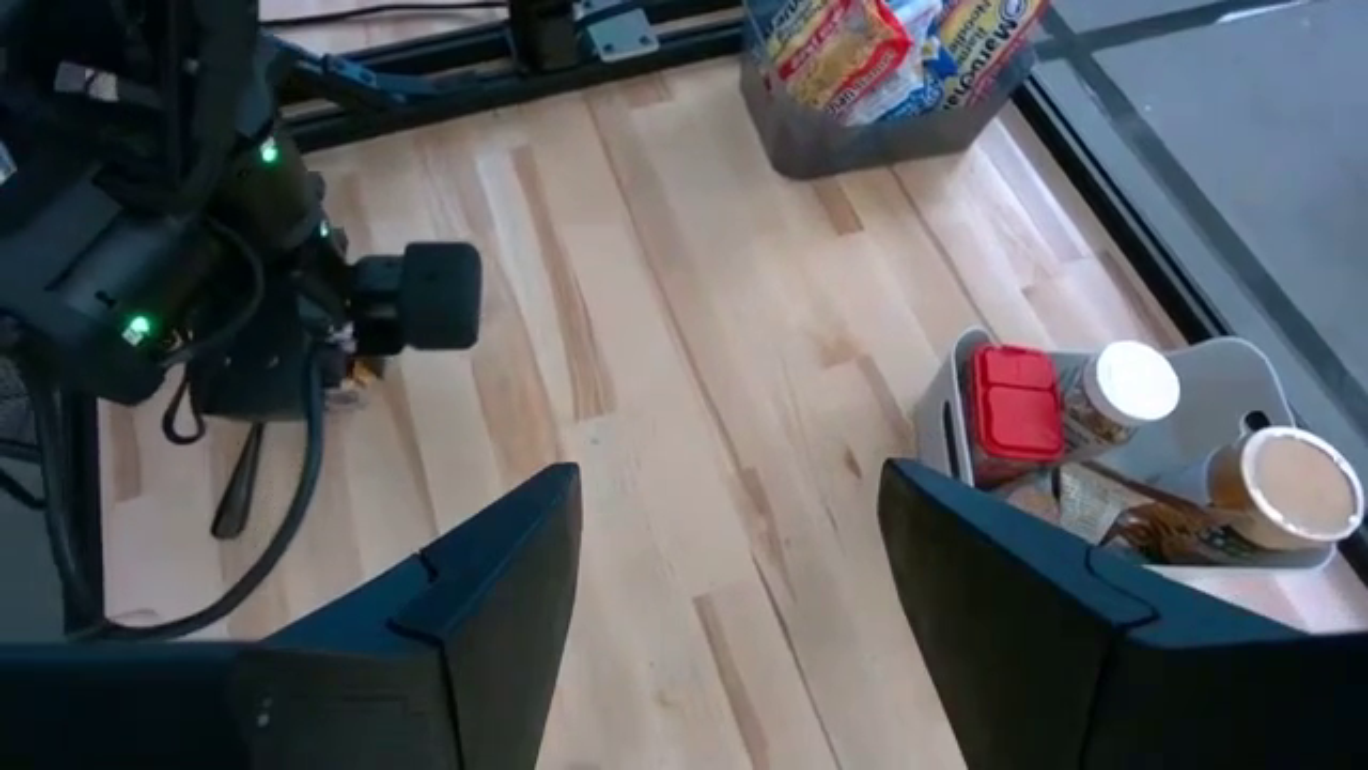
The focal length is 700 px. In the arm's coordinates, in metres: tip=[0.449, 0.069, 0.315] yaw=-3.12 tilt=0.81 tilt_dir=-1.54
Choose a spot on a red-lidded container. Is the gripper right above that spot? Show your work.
Red-lidded container: pixel (1014, 386)
Where the gripper would land: (707, 658)
Error right in the picture ≈ 0.172 m
Error up in the picture ≈ 0.135 m
Picture right, in the arm's axes = (cos(yaw), sin(yaw)) = (cos(-3.12), sin(-3.12)) = (-1.000, -0.022)
Picture up, in the arm's axes = (-sin(yaw), cos(yaw)) = (0.022, -1.000)
Move = error right * picture right + error up * picture up = 0.172 * (-1.000, -0.022) + 0.135 * (0.022, -1.000) = (-0.169, -0.139) m
Target = tip + move = (0.449, 0.069) + (-0.169, -0.139) = (0.280, -0.070) m
Distance to move = sqrt((-0.169)^2 + (-0.139)^2) = 0.219 m
Lined up (within 0.02 m)? 0.219 >= 0.02, so no
